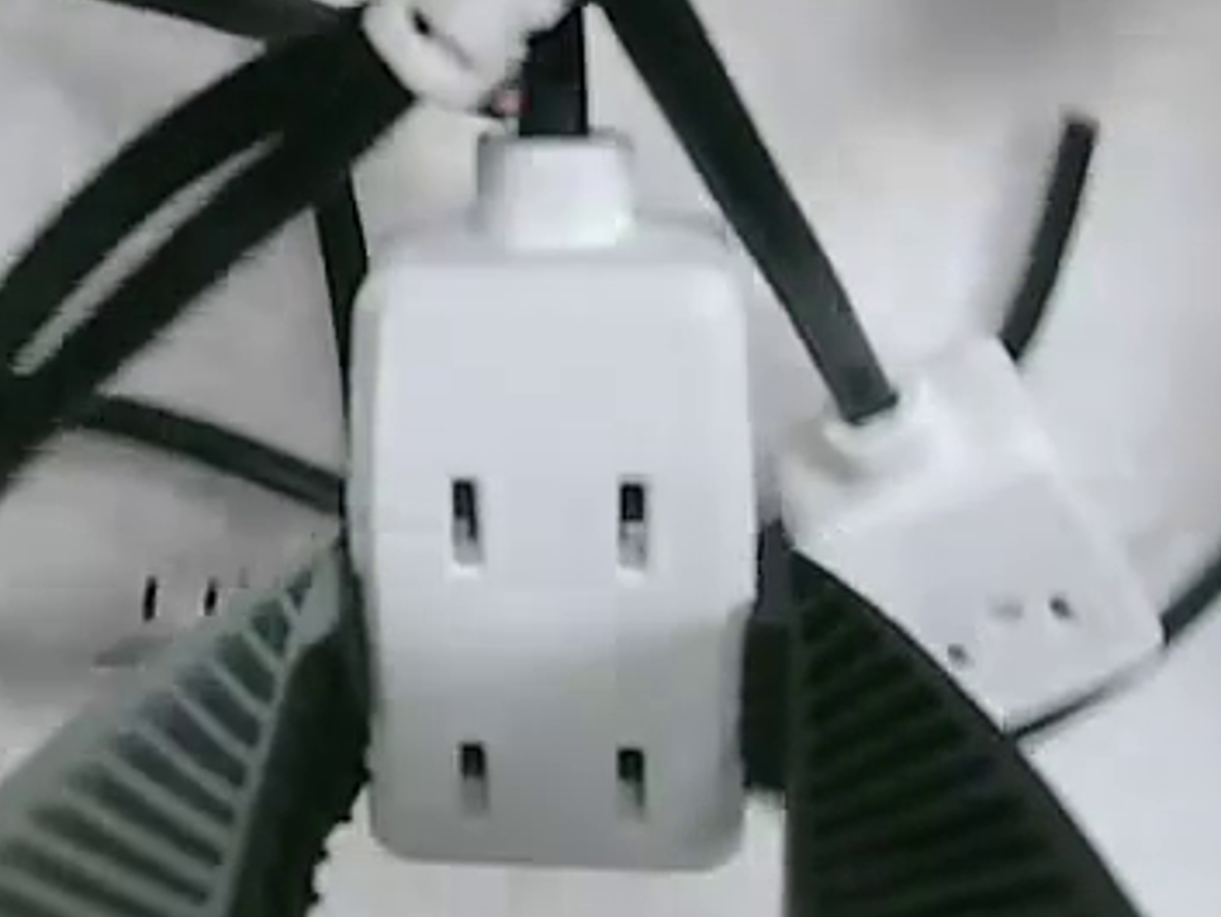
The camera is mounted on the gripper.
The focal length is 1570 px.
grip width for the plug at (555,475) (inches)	1.2
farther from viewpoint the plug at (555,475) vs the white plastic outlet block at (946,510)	white plastic outlet block
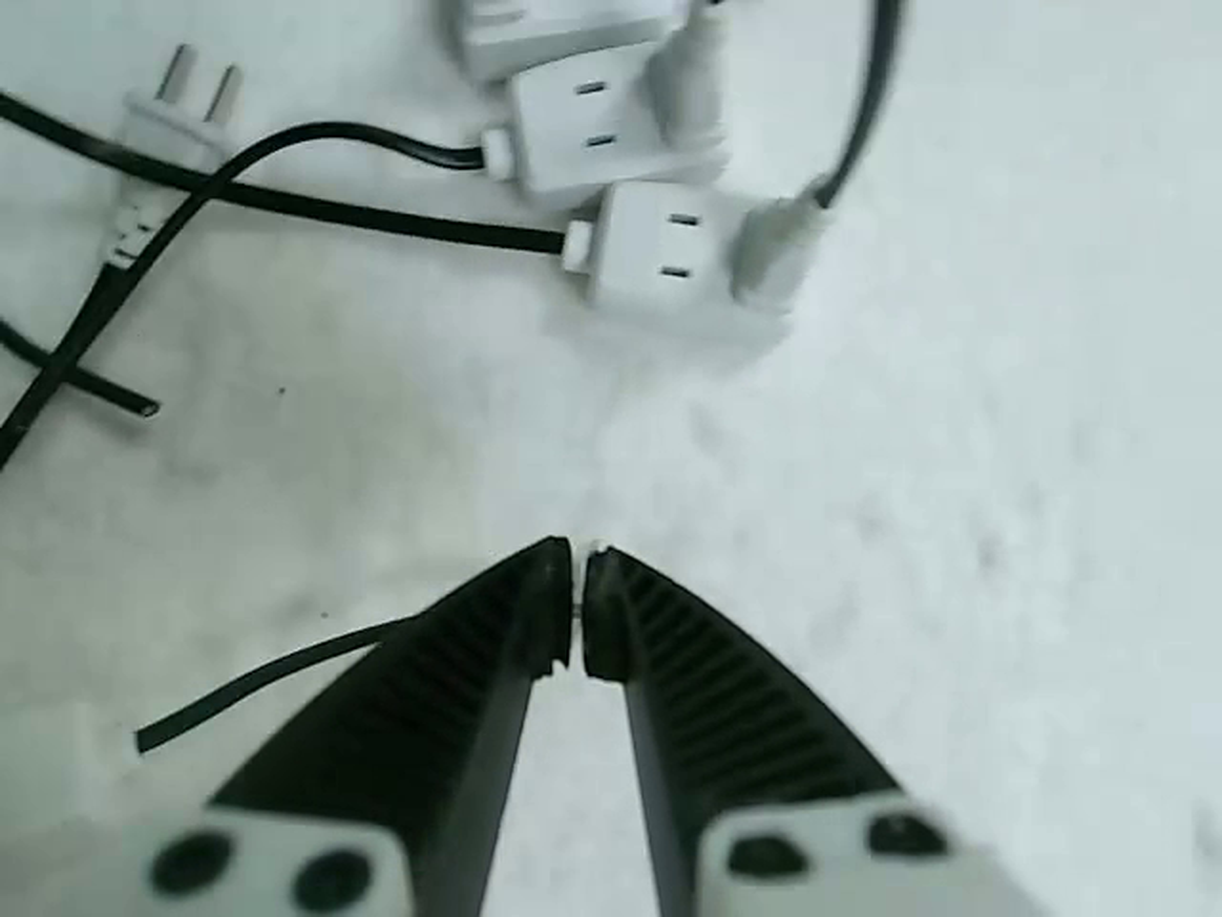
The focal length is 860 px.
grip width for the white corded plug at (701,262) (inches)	1.3
